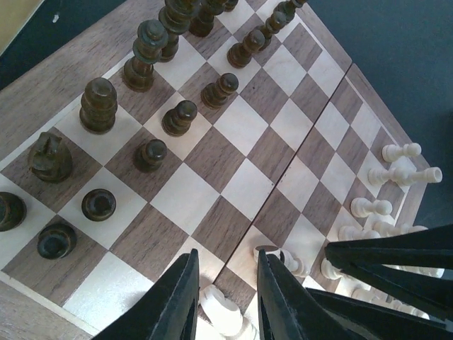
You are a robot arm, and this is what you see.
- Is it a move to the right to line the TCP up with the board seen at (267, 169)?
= yes
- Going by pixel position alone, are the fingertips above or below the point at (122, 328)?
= above
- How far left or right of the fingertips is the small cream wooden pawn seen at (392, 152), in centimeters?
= right 14.1
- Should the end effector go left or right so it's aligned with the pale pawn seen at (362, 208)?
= right
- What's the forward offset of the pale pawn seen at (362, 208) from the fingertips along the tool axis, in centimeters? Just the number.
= 10.9
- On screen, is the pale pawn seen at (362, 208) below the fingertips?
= no
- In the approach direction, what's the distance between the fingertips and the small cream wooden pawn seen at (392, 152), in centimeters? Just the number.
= 15.4
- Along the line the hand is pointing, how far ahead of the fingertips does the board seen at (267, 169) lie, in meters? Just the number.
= 0.098
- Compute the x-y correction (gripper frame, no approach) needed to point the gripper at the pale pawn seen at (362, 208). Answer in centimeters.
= right 10.2 / down 4.6
